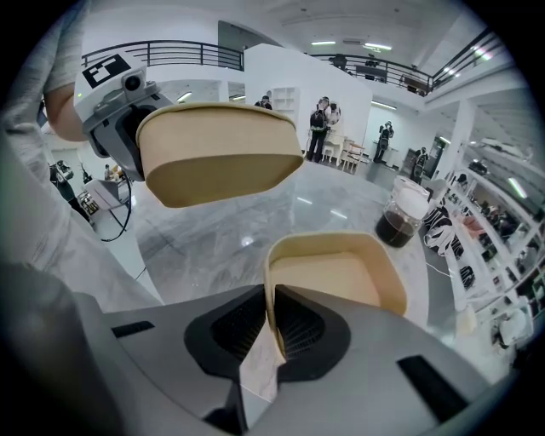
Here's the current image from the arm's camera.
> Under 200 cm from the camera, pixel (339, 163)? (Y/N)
N
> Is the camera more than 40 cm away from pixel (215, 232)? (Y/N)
N
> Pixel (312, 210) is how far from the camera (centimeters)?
~28.2 cm
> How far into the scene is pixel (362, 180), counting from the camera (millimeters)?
~433 mm
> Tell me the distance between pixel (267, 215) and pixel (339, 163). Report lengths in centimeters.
~353.8 cm
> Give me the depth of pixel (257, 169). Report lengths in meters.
~0.113 m
